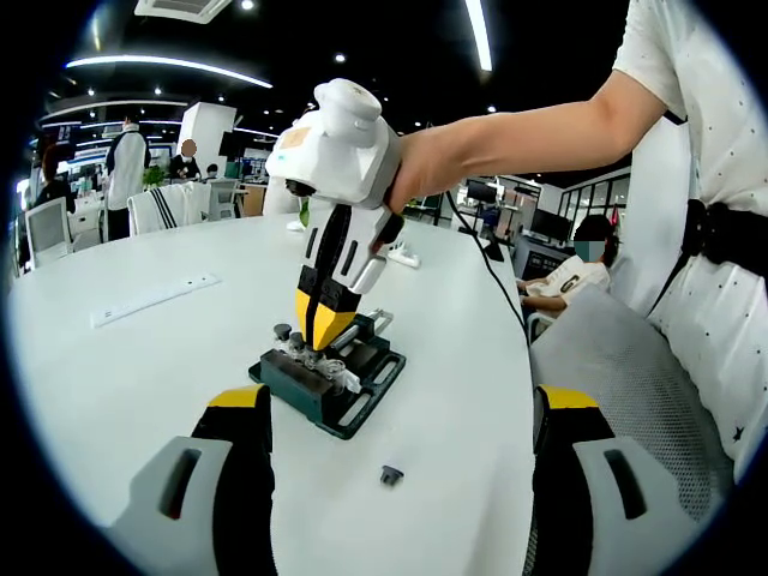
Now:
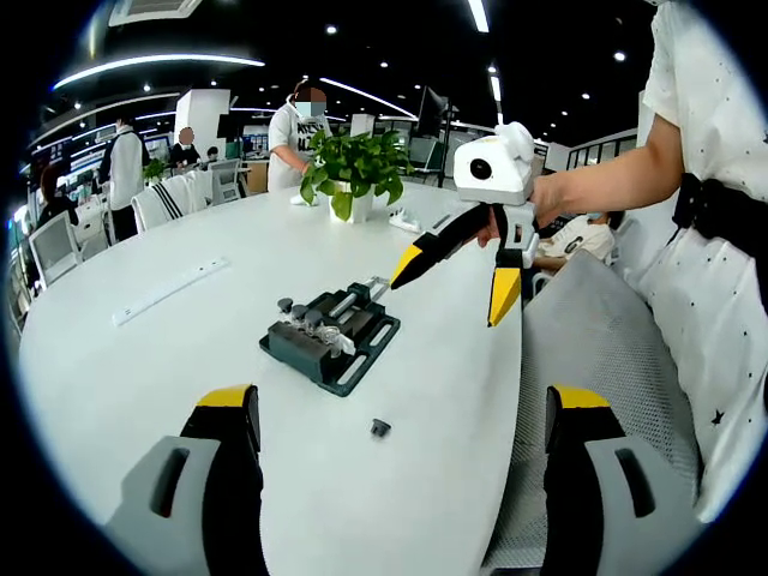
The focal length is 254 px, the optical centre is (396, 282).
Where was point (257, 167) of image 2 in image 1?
[254, 190]
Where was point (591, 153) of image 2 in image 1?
[583, 193]
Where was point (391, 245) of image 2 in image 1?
[392, 279]
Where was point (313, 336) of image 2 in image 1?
[313, 369]
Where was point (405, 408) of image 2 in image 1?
[415, 452]
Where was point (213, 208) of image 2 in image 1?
[207, 223]
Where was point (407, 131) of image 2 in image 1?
hidden
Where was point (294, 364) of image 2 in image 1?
[289, 399]
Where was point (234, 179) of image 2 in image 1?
[231, 199]
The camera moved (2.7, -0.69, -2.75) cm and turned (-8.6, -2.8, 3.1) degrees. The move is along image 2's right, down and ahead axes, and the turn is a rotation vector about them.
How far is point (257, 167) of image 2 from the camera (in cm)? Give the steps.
Match in image 1: (254, 190)
Lens distortion: too large to triangulate
Depth by eye ≈ 369.4 cm
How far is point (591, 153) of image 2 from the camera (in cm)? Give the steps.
Match in image 1: (583, 193)
Lens distortion: too large to triangulate
Depth by eye ≈ 345.7 cm
